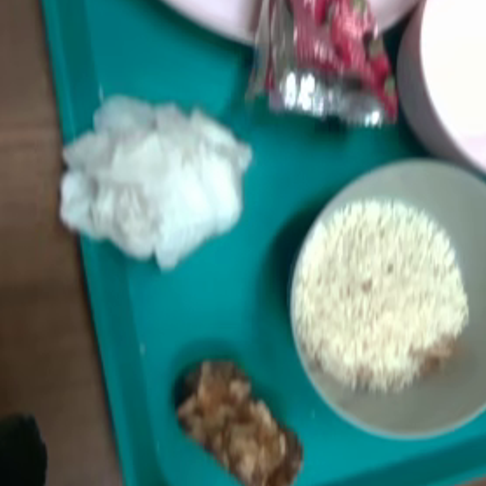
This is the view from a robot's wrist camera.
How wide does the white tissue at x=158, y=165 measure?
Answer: 7.3 cm
